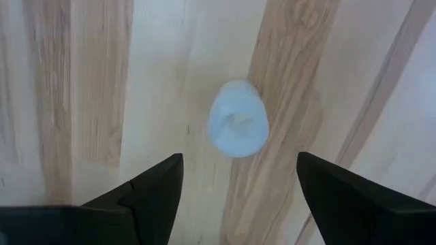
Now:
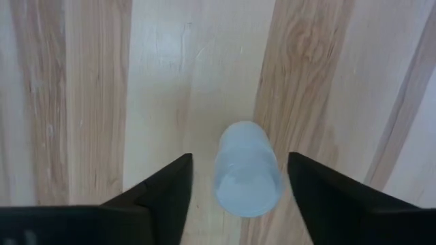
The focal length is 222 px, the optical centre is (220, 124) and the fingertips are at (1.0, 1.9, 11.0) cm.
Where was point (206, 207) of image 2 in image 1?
[199, 159]
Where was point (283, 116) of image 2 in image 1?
[276, 76]
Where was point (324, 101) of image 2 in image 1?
[315, 65]
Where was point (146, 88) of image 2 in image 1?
[148, 45]
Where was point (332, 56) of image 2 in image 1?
[326, 22]
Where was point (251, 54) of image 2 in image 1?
[250, 16]
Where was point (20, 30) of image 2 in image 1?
out of view
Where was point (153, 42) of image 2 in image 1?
out of view
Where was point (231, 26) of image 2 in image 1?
out of view
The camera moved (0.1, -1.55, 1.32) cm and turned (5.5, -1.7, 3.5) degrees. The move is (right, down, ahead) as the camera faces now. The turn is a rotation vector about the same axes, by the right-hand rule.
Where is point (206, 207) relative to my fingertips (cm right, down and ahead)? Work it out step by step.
Same point in image 1: (199, 159)
Lens distortion: small
With the camera's turn undone = (199, 159) rotated by (-5.5, 1.7, -3.5) degrees = (208, 182)
Shift in y = 182 - 207 = -25 px
Pixels from centre = 182 - 124 = 58 px
Depth = (focal length * move down - pixels from centre * move ahead) / shift = (222 * (-1.55) - 58 * 1.32) / (-25) = (-344.1 - 76.56) / (-25) = -420.66 / (-25) = 16.8 cm
Right of the camera = (x - centre x) * depth / focal length = (206 - 220) * 16.8 / 222 = -1.1 cm
Down from the camera = (y - centre y) * depth / focal length = (207 - 124) * 16.8 / 222 = 6.3 cm
Offset = (right, down, depth) - fingertips = (-1.1, 6.3, 16.8) - (1.0, 1.9, 11.0) = (-2.1, 4.4, 5.8) cm
Between the fingers? no
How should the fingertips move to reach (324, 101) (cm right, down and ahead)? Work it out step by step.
Same point in image 1: (315, 65)
Lens distortion: small
With the camera's turn undone = (315, 65) rotated by (-5.5, 1.7, -3.5) degrees = (318, 81)
Shift in y = 81 - 101 = -20 px
Pixels from centre = 81 - 124 = -43 px
Depth = (focal length * move down - pixels from centre * move ahead) / shift = (222 * (-1.55) - (-43) * 1.32) / (-20) = (-344.1 - (-56.76)) / (-20) = -287.34 / (-20) = 14.4 cm
Right of the camera ~ 6.8 cm
Down from the camera ~ -1.6 cm
Offset = (right, down, depth) - fingertips = (6.8, -1.6, 14.4) - (1.0, 1.9, 11.0) = (5.8, -3.5, 3.4) cm
Between the fingers? no
